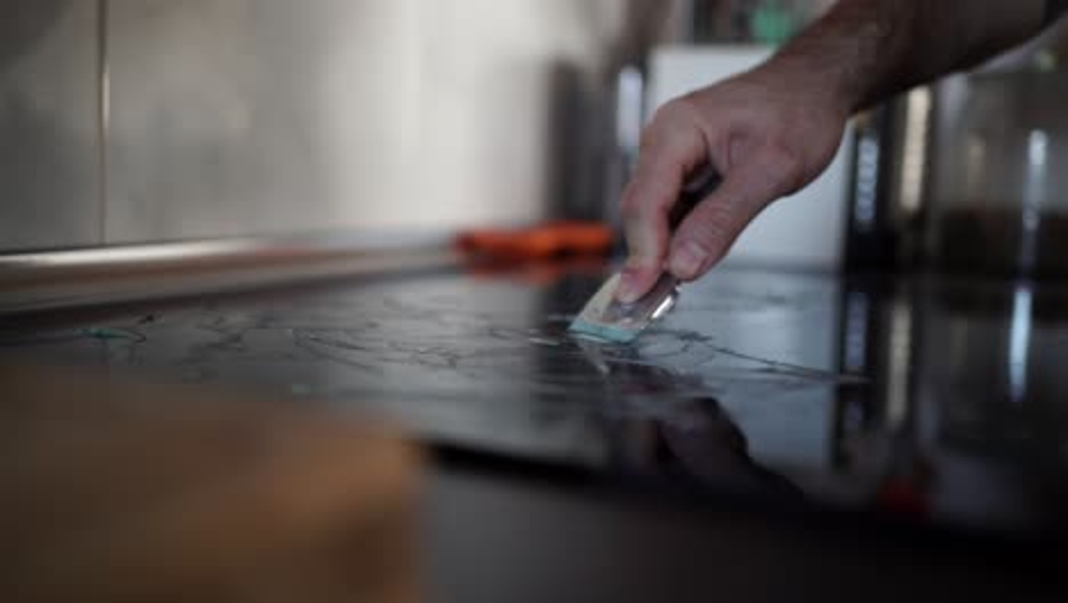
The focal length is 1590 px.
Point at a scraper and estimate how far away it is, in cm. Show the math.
Position in the image: (653, 300)
Edges: (601, 341), (717, 174)
Size in pixels = sqrt((717 - 601)**2 + (341 - 174)**2) = 203 px
Real size ~ 11.0 cm
Distance = focal length * real size / size in pixels = 1590 * 11.0 / 203 = 86.2 cm
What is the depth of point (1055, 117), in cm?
126.7
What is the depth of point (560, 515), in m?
0.588
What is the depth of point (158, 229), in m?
0.979
